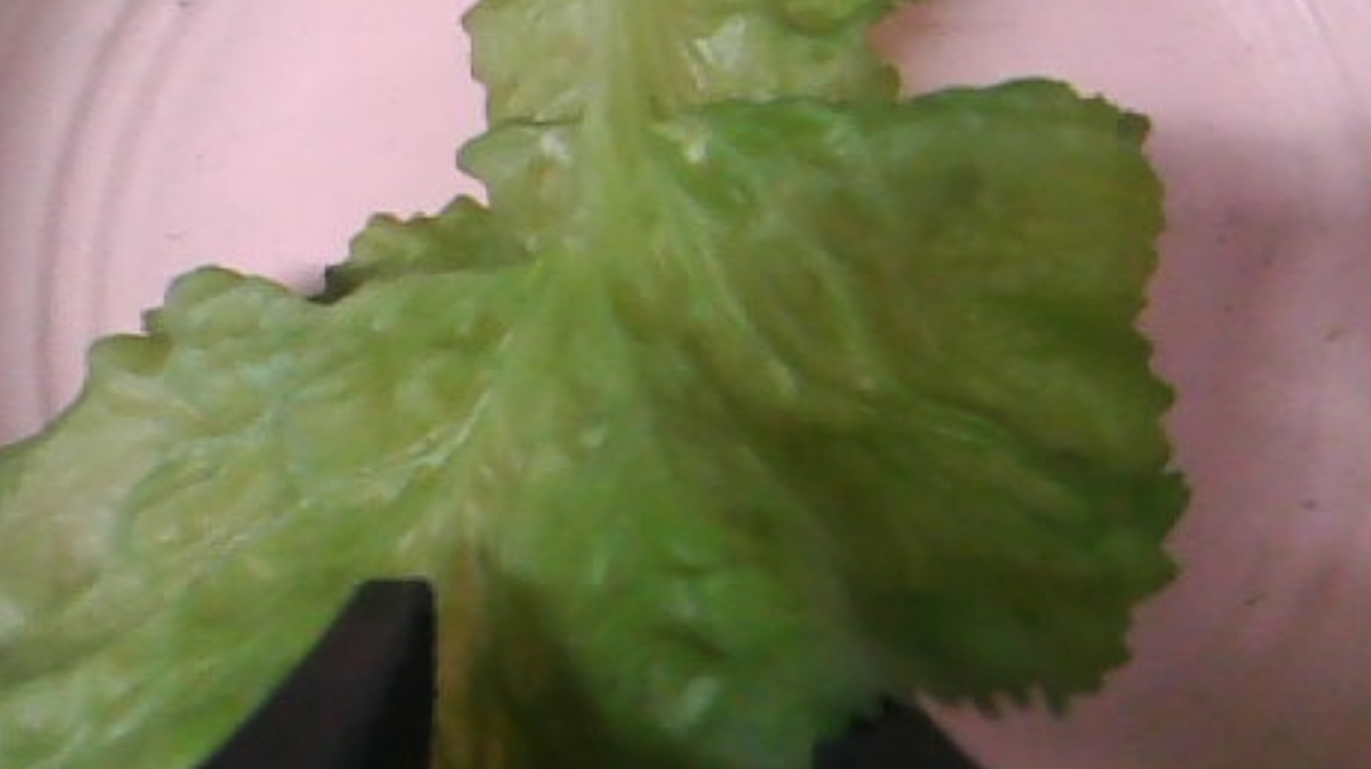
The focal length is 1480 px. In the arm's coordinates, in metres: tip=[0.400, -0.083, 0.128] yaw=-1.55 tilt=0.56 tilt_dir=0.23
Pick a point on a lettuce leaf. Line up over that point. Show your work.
Lettuce leaf: at (755, 421)
Where the gripper would land: (595, 692)
Offset right in the image ≈ 0.013 m
Offset up in the image ≈ 0.022 m
Image right, in the arm's axes = (cos(yaw), sin(yaw)) = (cos(-1.55), sin(-1.55)) = (0.021, -1.000)
Image up, in the arm's axes = (-sin(yaw), cos(yaw)) = (1.000, 0.021)
Move = offset right · image right + offset up · image up = 0.013 · (0.021, -1.000) + 0.022 · (1.000, 0.021) = (0.022, -0.013) m
Goal = tip + move = (0.400, -0.083) + (0.022, -0.013) = (0.422, -0.096) m
Distance to move = √(0.022² + (-0.013)²) = 0.026 m
Already lined up (within 0.02 m)? 0.026 ≥ 0.02, so no
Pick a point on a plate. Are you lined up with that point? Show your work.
Plate: at (186, 55)
Where the gripper would land: (595, 692)
Offset right in the image ≈ -0.063 m
Offset up in the image ≈ 0.079 m
Image right, in the arm's axes = (cos(yaw), sin(yaw)) = (cos(-1.55), sin(-1.55)) = (0.021, -1.000)
Image up, in the arm's axes = (-sin(yaw), cos(yaw)) = (1.000, 0.021)
Move = offset right · image right + offset up · image up = -0.063 · (0.021, -1.000) + 0.079 · (1.000, 0.021) = (0.078, 0.065) m
Goal = tip + move = (0.400, -0.083) + (0.078, 0.065) = (0.478, -0.018) m
Distance to move = √(0.078² + 0.065²) = 0.102 m
Lined up (within 0.02 m)? 0.102 ≥ 0.02, so no
